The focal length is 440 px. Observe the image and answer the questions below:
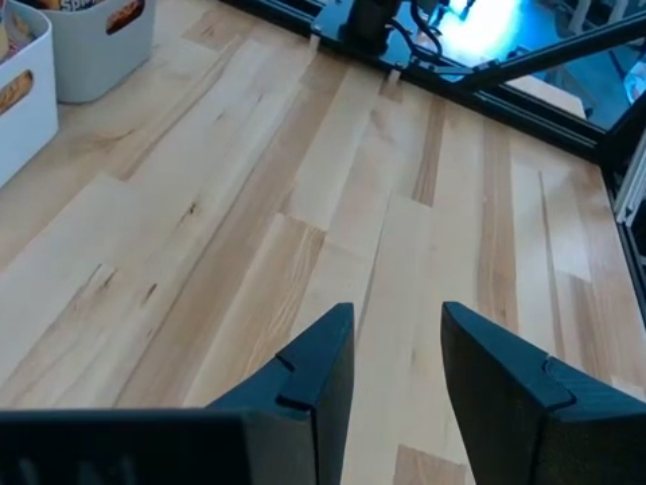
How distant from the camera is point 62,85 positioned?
1.162 feet

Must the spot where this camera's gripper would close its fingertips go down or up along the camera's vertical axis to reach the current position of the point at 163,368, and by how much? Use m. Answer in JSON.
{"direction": "down", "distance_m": 0.054}

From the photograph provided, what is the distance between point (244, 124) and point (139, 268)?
0.595 ft

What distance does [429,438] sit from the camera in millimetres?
275

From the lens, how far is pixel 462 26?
2.651 meters

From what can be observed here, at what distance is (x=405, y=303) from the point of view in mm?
338

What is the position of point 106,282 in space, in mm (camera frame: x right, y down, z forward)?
(-136, 25, 286)

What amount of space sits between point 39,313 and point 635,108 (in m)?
0.651

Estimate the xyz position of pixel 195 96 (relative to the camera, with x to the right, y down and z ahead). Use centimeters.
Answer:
(-11.9, -13.8, 42.0)

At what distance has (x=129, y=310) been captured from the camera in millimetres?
277

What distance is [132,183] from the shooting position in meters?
0.339

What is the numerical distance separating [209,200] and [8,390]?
0.174m

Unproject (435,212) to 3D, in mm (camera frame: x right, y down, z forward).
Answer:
(109, -29, 414)

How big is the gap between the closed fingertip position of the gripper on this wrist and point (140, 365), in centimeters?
20.1

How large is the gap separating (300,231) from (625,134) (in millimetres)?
468

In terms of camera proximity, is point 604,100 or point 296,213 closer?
point 296,213

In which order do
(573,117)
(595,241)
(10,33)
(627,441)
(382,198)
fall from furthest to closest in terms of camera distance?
1. (573,117)
2. (595,241)
3. (382,198)
4. (10,33)
5. (627,441)

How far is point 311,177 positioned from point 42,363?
0.242m

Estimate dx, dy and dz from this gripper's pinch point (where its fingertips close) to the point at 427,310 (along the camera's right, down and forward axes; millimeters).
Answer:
(64, 34, 231)

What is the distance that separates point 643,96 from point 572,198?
164mm

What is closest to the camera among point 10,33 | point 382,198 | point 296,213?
point 10,33

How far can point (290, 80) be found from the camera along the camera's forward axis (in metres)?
0.481

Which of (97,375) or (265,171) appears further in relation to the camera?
(265,171)

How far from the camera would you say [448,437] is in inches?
10.98

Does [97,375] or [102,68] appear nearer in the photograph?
[97,375]

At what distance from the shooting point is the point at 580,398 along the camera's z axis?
58mm

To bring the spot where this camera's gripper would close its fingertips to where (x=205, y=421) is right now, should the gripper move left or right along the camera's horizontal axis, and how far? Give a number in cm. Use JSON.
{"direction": "left", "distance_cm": 2.8}
